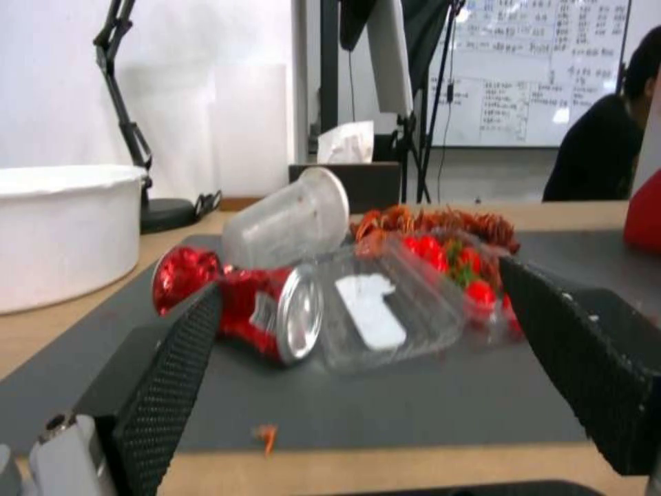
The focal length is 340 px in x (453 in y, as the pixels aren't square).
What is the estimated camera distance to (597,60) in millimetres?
2355

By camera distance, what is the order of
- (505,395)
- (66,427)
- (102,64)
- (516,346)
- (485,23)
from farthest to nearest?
(485,23) → (102,64) → (516,346) → (505,395) → (66,427)

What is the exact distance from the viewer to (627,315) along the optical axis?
3.08 inches

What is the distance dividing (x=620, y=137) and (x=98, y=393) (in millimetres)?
1979

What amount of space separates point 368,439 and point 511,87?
2722mm

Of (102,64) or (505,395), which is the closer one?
(505,395)

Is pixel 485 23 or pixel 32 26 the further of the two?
pixel 485 23

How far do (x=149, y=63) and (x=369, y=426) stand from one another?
758 mm

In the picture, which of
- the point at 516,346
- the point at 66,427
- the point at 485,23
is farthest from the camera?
the point at 485,23

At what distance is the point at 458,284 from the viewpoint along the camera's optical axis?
315 millimetres

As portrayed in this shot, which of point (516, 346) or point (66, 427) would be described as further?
point (516, 346)

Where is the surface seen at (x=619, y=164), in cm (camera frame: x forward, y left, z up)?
(146.8, -130.0, 29.0)

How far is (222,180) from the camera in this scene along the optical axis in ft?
2.386

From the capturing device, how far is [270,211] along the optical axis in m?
0.381

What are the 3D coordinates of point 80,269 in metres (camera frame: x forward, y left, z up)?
(0.343, 0.254, -0.013)

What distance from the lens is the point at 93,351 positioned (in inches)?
10.27

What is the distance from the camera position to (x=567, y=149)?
1644 millimetres

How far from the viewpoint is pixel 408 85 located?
1196 millimetres

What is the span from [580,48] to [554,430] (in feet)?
9.685

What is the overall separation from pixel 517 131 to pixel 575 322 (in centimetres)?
281.3

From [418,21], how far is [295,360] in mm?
1245

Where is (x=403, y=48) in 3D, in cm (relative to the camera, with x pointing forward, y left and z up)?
(116.8, -26.8, 53.4)

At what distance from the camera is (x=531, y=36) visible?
230.8 centimetres
